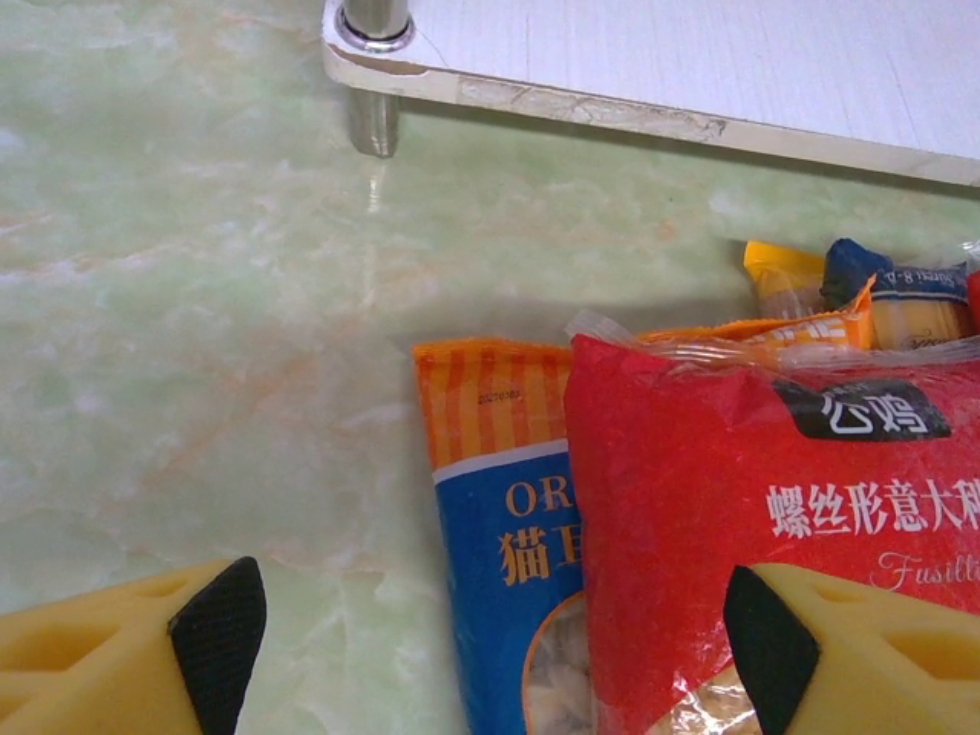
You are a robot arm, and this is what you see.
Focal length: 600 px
On which side, left or right, of the fingers is the red bag near (x=735, y=506)?
right

If we only count the gripper's forward direction, how far is the red bag near (x=735, y=506) from the fingertips? (Unit: inches)
around 1.9 inches

How much distance separates the camera from the blue bag near (x=498, y=506)? (Unit: inches)
around 7.5 inches

